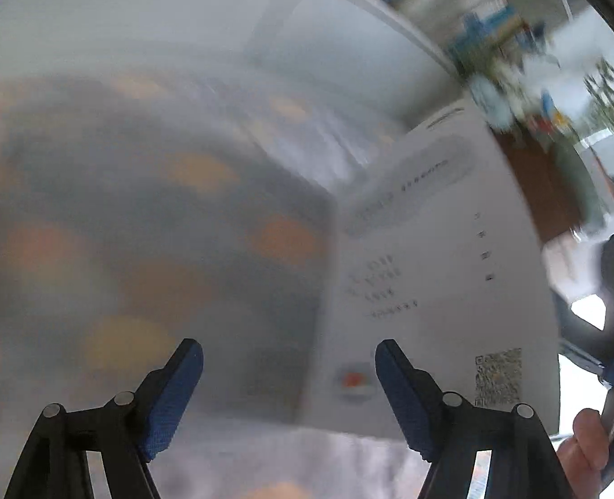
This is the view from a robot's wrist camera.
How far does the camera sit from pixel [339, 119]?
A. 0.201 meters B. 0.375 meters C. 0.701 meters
B
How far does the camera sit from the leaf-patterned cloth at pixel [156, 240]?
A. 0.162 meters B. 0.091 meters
A
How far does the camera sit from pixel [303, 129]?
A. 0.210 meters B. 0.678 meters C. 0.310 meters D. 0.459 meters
C
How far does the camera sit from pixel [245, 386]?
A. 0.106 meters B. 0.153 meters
B
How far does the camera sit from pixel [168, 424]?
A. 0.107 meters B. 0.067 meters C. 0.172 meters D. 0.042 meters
B
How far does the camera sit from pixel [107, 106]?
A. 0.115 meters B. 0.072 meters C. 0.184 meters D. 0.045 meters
C
